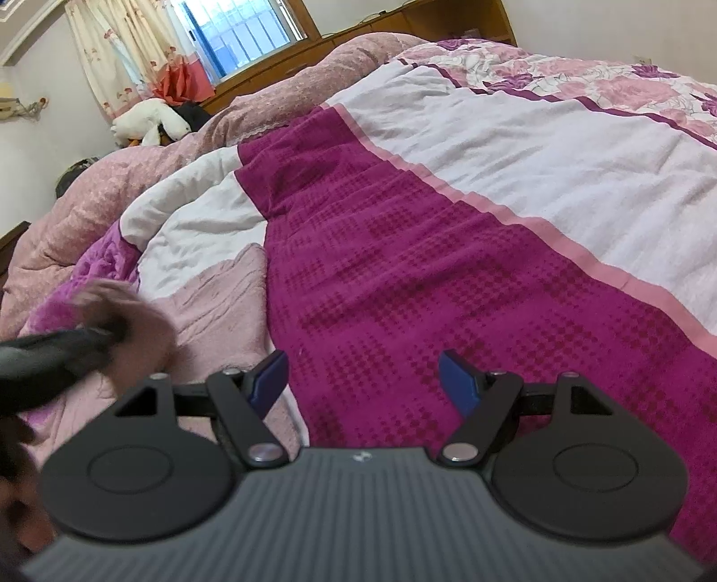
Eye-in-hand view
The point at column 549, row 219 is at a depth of 0.19 m.
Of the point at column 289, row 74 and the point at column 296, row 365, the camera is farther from the point at column 289, row 74.
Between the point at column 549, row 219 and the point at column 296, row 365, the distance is 0.19 m.
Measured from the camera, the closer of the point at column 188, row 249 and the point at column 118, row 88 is the point at column 188, row 249.
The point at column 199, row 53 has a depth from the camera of 1.84 m.
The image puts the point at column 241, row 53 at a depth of 2.14 m.
